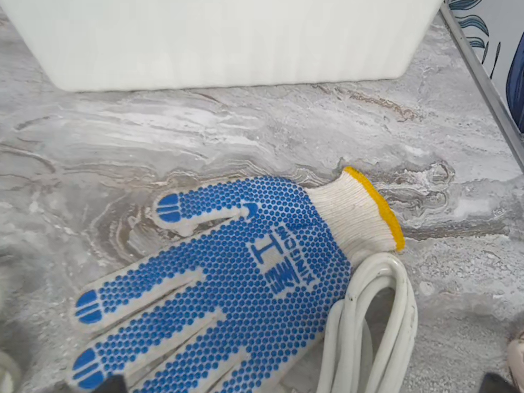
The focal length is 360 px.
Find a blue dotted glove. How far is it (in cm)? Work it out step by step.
Position in the image: (233, 291)
Edge pixels: (169, 248), (295, 362)
Size in pixels = √((295 − 169)² + (362 − 248)²) = 170 px
Real size ≈ 10.7 cm
Depth = focal length × real size ÷ size in pixels = 360 × 10.7 ÷ 170 = 22.7 cm
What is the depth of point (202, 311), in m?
0.222
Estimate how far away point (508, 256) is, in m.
0.282
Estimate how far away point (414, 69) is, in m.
0.368
